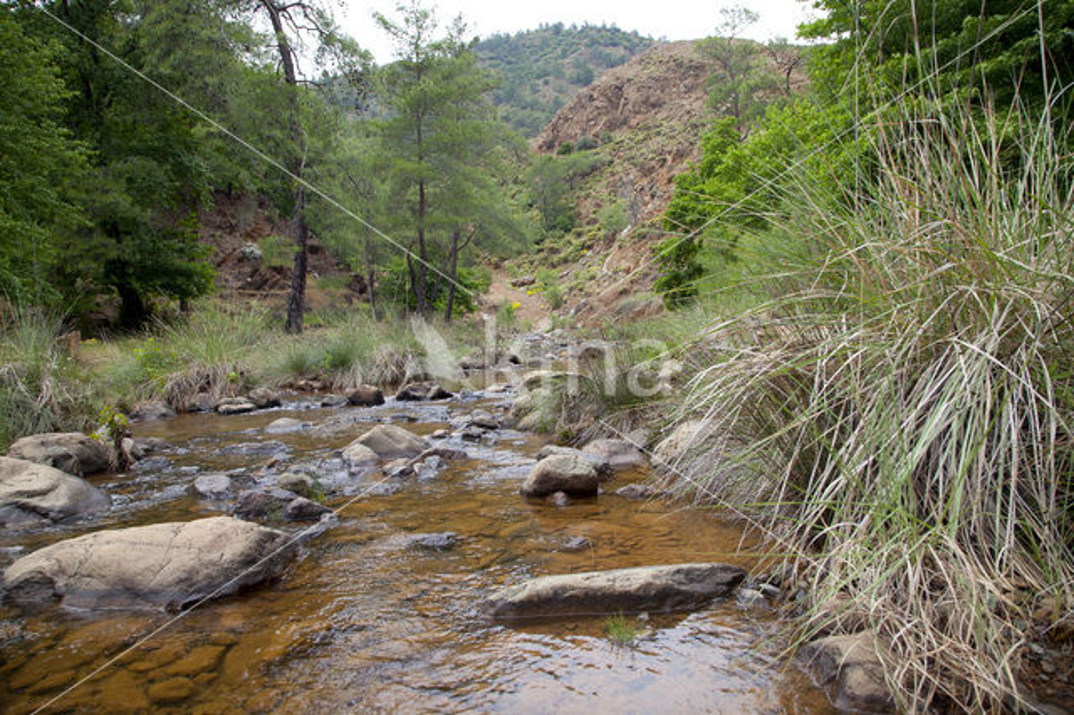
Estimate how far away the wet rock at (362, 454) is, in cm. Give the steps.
Edges: (341, 456), (379, 456)
True span ≈ 33.0 cm
Span in pixels = 379 − 341 = 38 px
Focal length ≈ 590 px
Distance from the camera = focal length × true span / span in pixels = 590 × 33.0 / 38 = 512.4 cm
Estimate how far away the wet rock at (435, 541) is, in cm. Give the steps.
Edges: (412, 542), (458, 540)
True span ≈ 24.5 cm
Span in pixels = √((458 − 412)² + (542 − 540)²) = 46 px
Distance from the camera = focal length × true span / span in pixels = 590 × 24.5 / 46 = 314.2 cm
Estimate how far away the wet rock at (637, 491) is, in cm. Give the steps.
Edges: (615, 492), (659, 492)
True span ≈ 28.5 cm
Span in pixels = 659 − 615 = 44 px
Distance from the camera = focal length × true span / span in pixels = 590 × 28.5 / 44 = 382.2 cm
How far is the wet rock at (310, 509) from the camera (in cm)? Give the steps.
Edges: (283, 509), (331, 509)
True span ≈ 29.7 cm
Span in pixels = 331 − 283 = 48 px
Distance from the camera = focal length × true span / span in pixels = 590 × 29.7 / 48 = 365.1 cm
